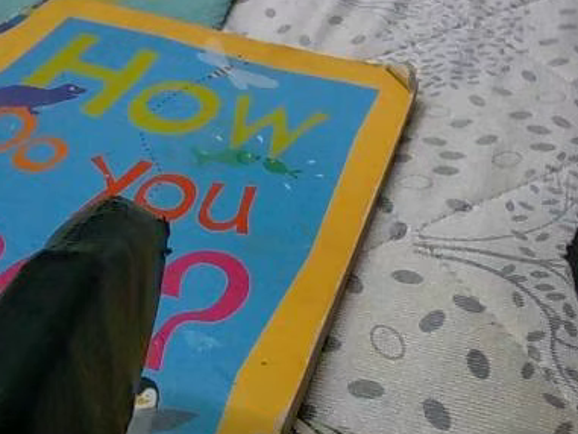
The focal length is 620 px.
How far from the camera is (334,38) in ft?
0.885

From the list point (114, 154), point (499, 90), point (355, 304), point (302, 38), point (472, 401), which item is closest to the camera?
point (472, 401)

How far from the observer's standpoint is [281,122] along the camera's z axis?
0.706 ft

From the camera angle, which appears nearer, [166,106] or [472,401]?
[472,401]

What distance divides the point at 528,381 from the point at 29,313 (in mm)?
125

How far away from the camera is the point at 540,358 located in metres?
0.155

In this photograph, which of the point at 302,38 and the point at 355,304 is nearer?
the point at 355,304

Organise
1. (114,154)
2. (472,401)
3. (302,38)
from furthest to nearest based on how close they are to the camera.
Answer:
(302,38) → (114,154) → (472,401)

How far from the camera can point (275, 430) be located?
0.442 feet

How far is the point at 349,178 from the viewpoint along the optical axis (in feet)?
0.643

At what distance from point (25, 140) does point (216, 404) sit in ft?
0.374

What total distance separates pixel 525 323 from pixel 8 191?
0.494 ft

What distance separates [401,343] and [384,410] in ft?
0.064

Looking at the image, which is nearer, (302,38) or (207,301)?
(207,301)

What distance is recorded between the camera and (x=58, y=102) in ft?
0.715

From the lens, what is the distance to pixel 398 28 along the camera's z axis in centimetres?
27.4

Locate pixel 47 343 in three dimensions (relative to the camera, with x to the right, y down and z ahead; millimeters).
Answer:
(-24, 12, 63)

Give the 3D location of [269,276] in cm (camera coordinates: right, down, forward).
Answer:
(-0.5, 1.6, 16.6)

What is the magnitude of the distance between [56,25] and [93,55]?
2.9 centimetres

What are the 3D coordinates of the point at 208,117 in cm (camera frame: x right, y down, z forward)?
(-2.8, -3.4, 21.6)

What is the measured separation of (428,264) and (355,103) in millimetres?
74

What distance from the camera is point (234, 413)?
137 mm

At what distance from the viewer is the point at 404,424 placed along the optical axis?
144 millimetres
